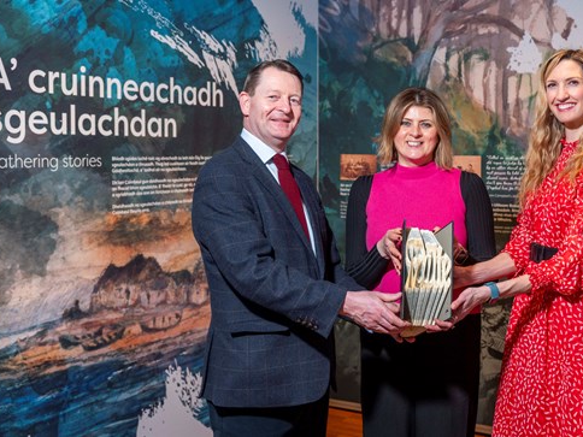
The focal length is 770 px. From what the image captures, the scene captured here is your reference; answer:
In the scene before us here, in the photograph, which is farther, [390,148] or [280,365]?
[390,148]

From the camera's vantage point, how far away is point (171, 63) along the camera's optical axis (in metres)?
4.11

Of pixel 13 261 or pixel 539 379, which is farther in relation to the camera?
pixel 13 261

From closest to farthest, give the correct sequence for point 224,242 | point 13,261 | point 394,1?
point 224,242
point 13,261
point 394,1

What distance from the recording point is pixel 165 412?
4174 millimetres

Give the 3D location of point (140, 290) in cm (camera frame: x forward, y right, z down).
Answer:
(396, -77, 37)

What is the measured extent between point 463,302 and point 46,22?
7.12 feet

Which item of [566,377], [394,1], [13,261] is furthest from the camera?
[394,1]

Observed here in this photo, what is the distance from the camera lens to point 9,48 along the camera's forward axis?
3.28m

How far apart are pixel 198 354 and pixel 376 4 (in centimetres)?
254

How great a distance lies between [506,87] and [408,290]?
2.63 m

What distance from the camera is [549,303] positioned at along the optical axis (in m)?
2.74

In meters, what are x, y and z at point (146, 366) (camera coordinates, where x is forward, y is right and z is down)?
(4.03, -0.75, 0.77)

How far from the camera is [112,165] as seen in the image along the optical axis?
12.5 ft

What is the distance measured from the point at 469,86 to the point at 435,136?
184 centimetres

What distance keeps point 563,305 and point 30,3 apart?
8.21 feet

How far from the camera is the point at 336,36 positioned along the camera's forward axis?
17.2 ft

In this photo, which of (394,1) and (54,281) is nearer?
(54,281)

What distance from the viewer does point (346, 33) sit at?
521 cm

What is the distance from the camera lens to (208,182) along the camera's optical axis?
91.0 inches

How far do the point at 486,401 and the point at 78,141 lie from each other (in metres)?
2.90

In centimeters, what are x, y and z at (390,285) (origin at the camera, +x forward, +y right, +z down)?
(297, 38, 26)

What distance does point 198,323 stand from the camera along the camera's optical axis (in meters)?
4.35
